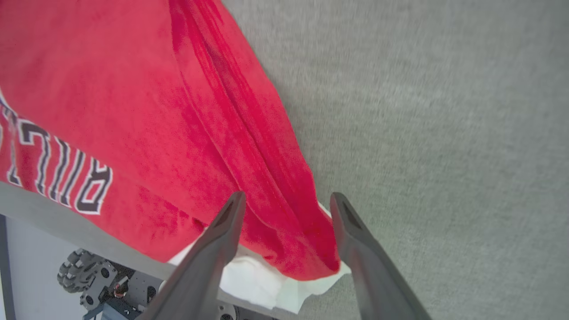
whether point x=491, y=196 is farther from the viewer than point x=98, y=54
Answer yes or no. No.
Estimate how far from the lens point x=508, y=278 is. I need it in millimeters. Close to 120 mm.
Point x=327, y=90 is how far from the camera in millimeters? About 122 mm from the camera.
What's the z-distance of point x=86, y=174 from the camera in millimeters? Approximately 152 mm.
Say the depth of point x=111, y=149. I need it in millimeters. About 142 mm from the camera.
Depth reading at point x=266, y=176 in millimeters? Close to 122 mm.
